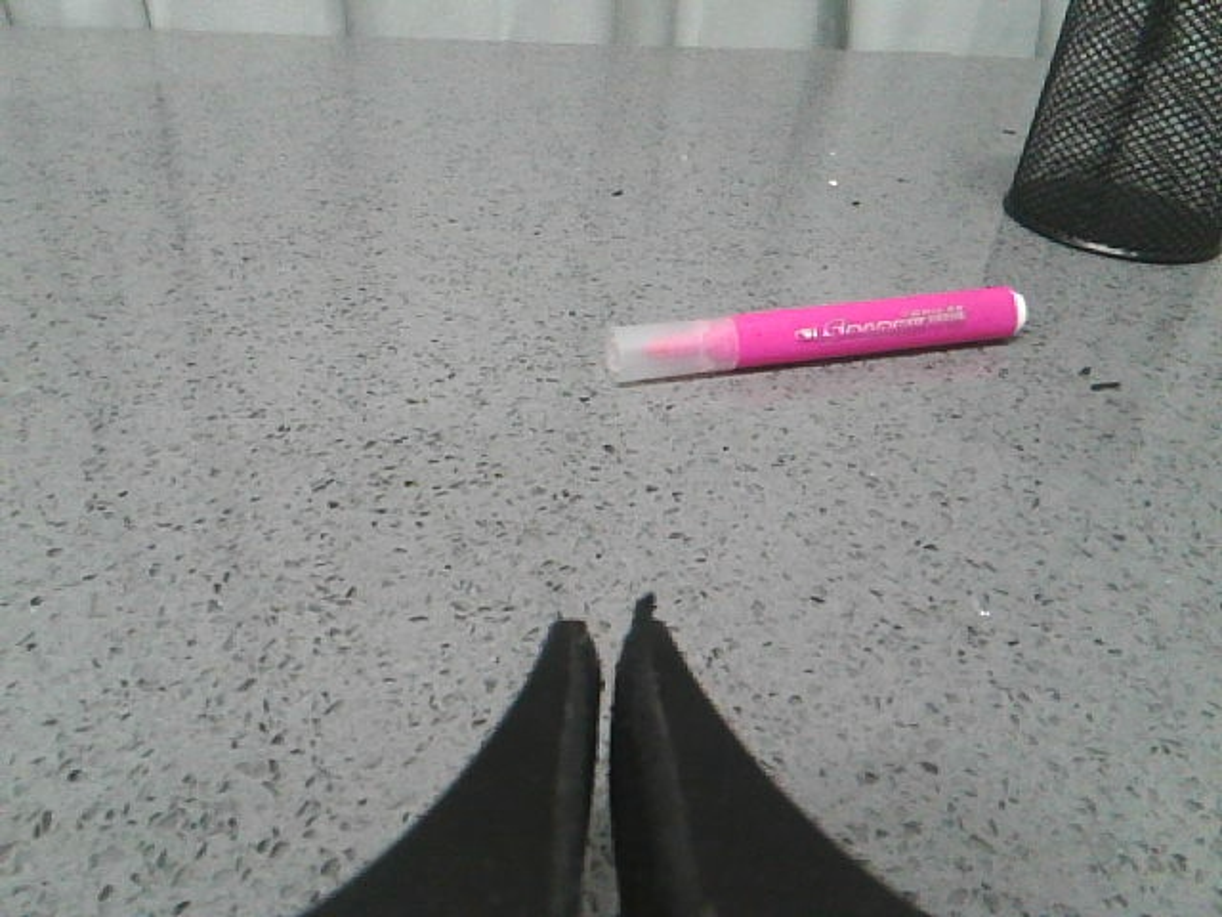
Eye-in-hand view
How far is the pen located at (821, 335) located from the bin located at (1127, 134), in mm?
about 157 millimetres
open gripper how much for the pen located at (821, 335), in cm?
about 1.6 centimetres
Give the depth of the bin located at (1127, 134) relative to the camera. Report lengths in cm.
about 33.3 centimetres
